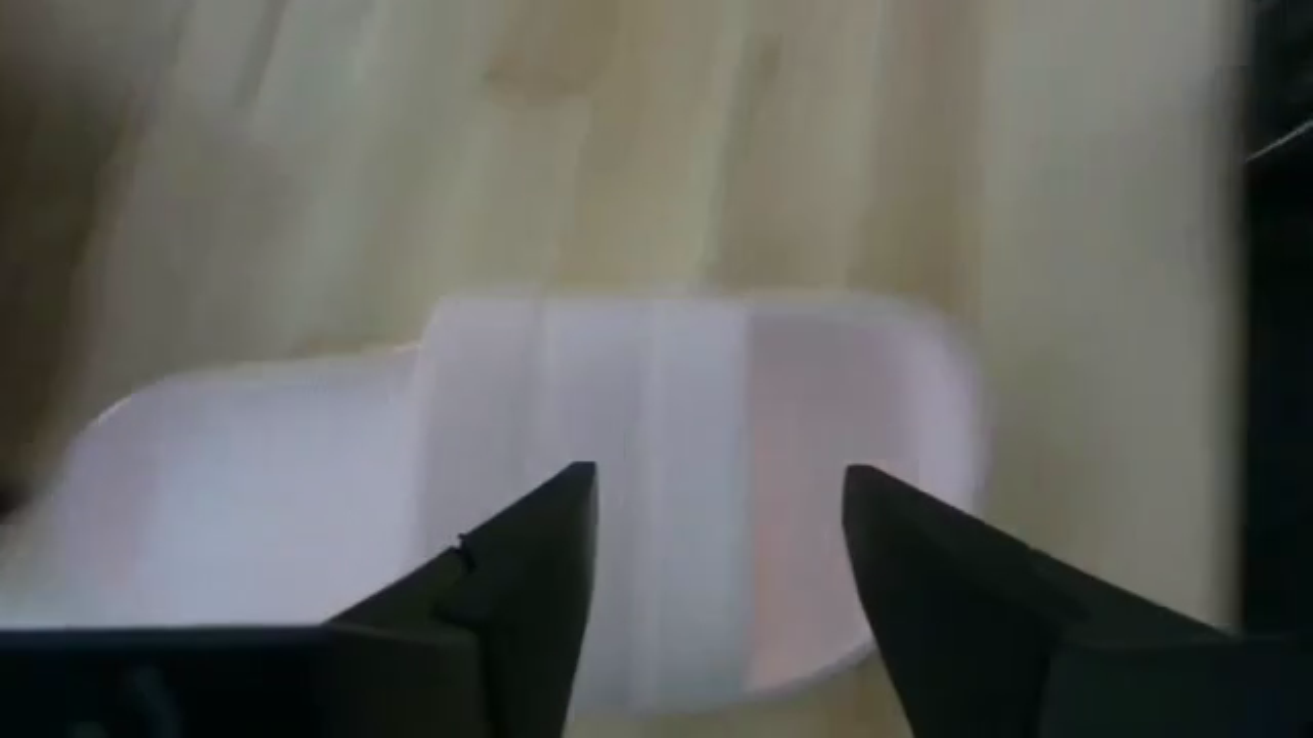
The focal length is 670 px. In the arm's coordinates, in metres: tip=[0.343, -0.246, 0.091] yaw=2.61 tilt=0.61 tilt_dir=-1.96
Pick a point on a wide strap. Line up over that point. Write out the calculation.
Wide strap: at (678, 462)
Where the gripper would land: (725, 503)
Offset right in the picture ≈ -0.010 m
Offset up in the picture ≈ 0.009 m
Picture right, in the arm's axes = (cos(yaw), sin(yaw)) = (cos(2.61), sin(2.61)) = (-0.862, 0.507)
Picture up, in the arm's axes = (-sin(yaw), cos(yaw)) = (-0.507, -0.862)
Move = offset right × picture right + offset up × picture up = -0.010 × (-0.862, 0.507) + 0.009 × (-0.507, -0.862) = (0.004, -0.013) m
Target = tip + move = (0.343, -0.246) + (0.004, -0.013) = (0.347, -0.259) m
Distance to move = √(0.004² + (-0.013)²) = 0.014 m
Lined up before the move (within 0.02 m)? 0.014 < 0.02, so yes
